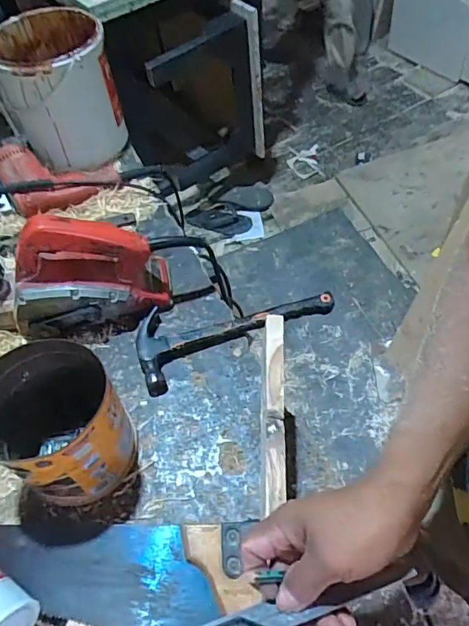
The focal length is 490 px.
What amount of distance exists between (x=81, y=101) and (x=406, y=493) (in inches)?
31.12

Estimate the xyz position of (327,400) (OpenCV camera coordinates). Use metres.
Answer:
(0.262, 0.247, 1.371)

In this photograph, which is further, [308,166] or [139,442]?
[308,166]

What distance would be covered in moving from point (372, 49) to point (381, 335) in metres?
1.474

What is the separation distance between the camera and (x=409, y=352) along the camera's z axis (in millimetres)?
1276

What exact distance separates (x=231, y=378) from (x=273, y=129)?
1.906 meters

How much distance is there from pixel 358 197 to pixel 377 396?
0.829 m

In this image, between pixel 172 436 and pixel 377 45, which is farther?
pixel 377 45

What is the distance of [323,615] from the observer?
1.087ft

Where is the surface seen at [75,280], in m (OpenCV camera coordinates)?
(-0.206, -0.042, 0.626)

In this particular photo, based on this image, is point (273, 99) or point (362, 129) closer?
point (362, 129)

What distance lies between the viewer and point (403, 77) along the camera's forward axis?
2234 mm

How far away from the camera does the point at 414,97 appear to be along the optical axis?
2.148m

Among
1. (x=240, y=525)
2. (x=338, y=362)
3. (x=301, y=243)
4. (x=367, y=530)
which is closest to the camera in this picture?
(x=367, y=530)

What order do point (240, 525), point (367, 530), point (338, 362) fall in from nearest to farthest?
point (367, 530), point (240, 525), point (338, 362)

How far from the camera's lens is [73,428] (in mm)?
576

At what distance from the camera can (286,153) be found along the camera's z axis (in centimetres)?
208.7

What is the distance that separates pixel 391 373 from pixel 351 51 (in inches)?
61.61

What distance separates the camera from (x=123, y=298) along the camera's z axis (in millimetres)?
639

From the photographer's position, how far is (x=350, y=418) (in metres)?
1.328

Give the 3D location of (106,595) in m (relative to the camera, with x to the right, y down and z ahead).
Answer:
(-0.123, 0.272, 0.464)

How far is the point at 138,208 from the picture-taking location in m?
0.810

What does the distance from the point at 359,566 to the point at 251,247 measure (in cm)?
152.1
